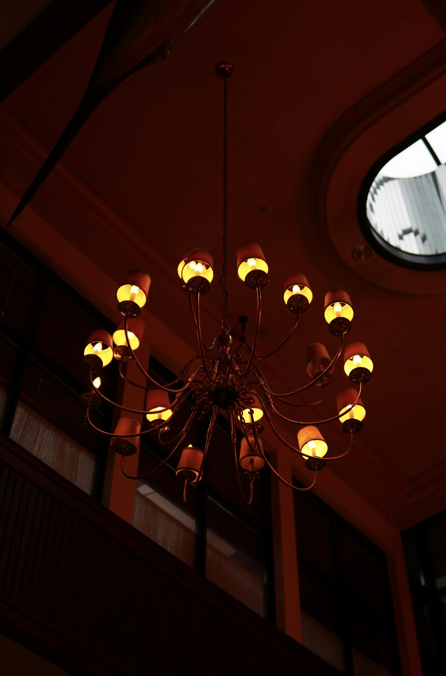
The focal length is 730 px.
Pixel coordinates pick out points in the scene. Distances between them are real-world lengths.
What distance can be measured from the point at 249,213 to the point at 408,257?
1.59 m

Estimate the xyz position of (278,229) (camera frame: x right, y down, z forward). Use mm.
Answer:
(510, -987, 6625)

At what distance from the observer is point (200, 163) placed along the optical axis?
20.4 ft

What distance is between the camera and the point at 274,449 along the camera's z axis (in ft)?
24.7

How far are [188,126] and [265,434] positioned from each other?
126 inches

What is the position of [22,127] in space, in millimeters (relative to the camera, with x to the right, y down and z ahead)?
(-1640, -1715, 5938)

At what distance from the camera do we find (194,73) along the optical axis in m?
5.73

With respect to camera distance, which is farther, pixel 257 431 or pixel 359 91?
pixel 359 91

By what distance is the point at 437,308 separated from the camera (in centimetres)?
714

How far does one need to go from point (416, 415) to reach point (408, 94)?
369cm

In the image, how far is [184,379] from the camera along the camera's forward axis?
23.1 ft

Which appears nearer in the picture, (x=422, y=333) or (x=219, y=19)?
(x=219, y=19)

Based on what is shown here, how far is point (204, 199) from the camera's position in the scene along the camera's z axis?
6426mm

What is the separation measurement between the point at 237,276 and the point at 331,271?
89 cm

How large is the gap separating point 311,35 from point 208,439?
331 centimetres

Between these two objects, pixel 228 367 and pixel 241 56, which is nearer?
pixel 228 367

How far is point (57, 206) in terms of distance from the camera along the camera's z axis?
6340 mm

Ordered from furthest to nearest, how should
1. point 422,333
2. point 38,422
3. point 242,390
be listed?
point 422,333
point 38,422
point 242,390

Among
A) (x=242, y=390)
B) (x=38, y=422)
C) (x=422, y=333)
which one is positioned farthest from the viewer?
(x=422, y=333)

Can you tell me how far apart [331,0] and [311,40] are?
0.31m

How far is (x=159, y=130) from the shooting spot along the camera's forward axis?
238 inches

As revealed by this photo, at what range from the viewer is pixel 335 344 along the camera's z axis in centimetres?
739

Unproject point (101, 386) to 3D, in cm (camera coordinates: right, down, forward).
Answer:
(-105, 41, 626)
